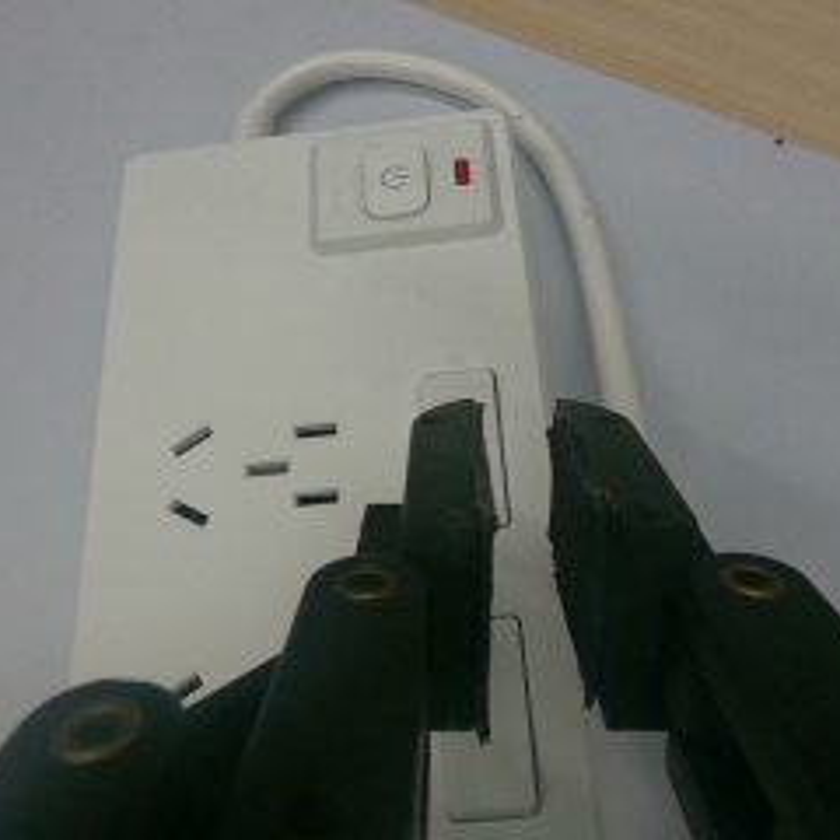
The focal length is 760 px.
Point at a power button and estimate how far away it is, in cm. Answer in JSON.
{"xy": [397, 187], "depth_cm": 15.4}
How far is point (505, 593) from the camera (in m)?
0.104
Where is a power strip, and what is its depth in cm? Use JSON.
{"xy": [320, 281], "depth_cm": 15.0}
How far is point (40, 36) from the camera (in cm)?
22.0
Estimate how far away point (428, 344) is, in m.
0.143
